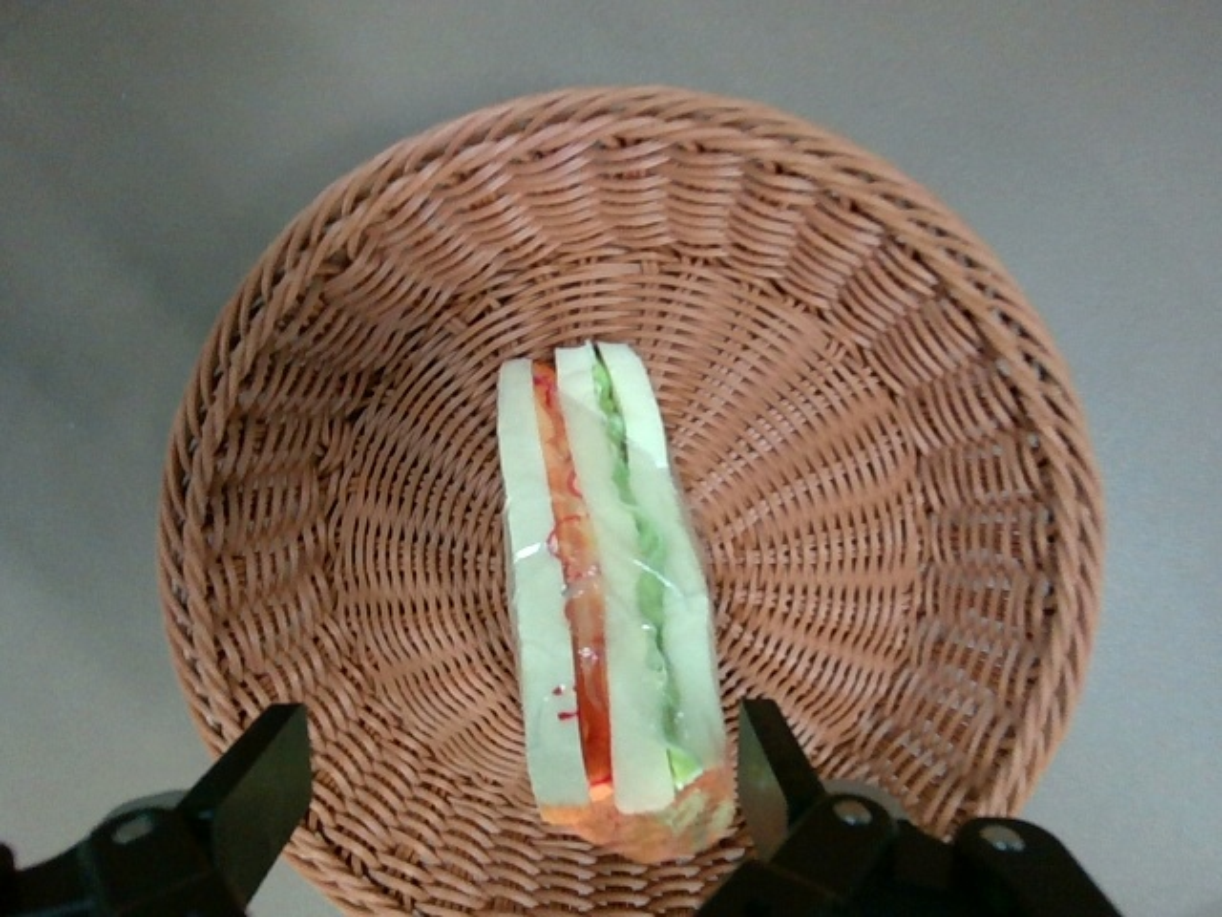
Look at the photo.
- narrower than 3.4 inches, the sandwich? True or false?
- true
- what length is the sandwich
(in inches)
- 6.0 inches
- What's the distance to the basket from the camera position (inches)?
- 10.2 inches
